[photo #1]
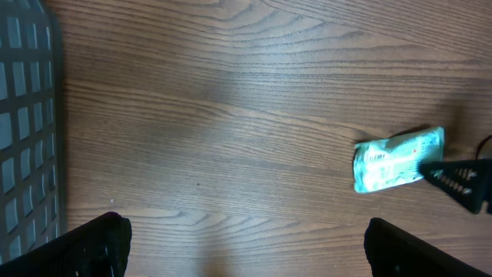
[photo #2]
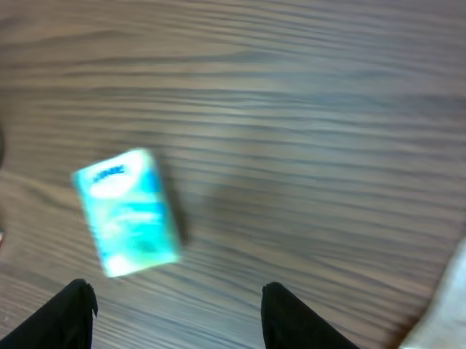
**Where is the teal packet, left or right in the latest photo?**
left

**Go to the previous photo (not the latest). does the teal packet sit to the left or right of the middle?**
right

